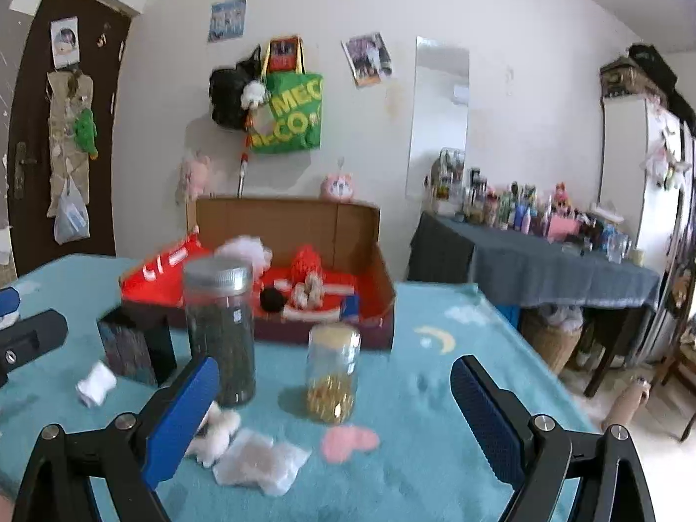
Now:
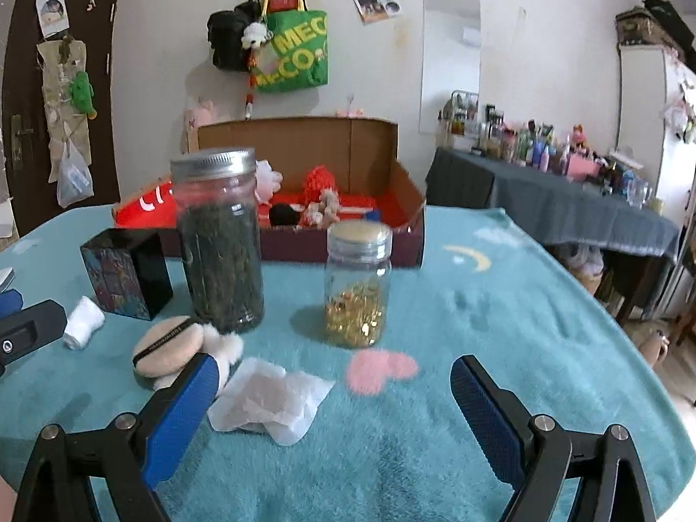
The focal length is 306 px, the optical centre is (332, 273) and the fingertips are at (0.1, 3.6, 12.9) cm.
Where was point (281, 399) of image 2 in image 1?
[270, 462]
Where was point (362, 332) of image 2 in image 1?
[334, 413]
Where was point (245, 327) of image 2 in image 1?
[241, 403]
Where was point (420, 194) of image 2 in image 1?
[393, 289]
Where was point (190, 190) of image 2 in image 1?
[198, 295]
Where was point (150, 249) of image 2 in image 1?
[159, 327]
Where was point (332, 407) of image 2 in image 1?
[309, 471]
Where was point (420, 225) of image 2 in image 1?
[391, 317]
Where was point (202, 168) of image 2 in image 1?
[210, 285]
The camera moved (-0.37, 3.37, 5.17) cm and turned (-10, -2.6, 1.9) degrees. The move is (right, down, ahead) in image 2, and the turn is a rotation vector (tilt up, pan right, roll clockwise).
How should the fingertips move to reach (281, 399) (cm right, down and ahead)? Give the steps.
Same point in image 1: (270, 462)
Lens distortion: too large to triangulate
Estimated depth ~ 14.6 cm
Right of the camera ~ -2.6 cm
Down from the camera ~ 6.4 cm
From the fingertips = (right, down, depth) - fingertips = (-2.6, 6.4, 14.6) - (0.1, 3.6, 12.9) = (-2.7, 2.8, 1.7) cm
Is that point where the fingertips would close? no
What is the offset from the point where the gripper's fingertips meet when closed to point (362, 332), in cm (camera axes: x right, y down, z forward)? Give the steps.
Same point in image 1: (334, 413)
Lens distortion: too large to triangulate
Estimated depth ~ 20.1 cm
Right of the camera = (x - centre x) * depth / focal length = (362 - 332) * 20.1 / 306 = 2.0 cm
Down from the camera = (y - centre y) * depth / focal length = (332 - 273) * 20.1 / 306 = 3.9 cm
From the fingertips = (right, down, depth) - fingertips = (2.0, 3.9, 20.1) - (0.1, 3.6, 12.9) = (1.9, 0.3, 7.2) cm
Is that point where the fingertips would close? no
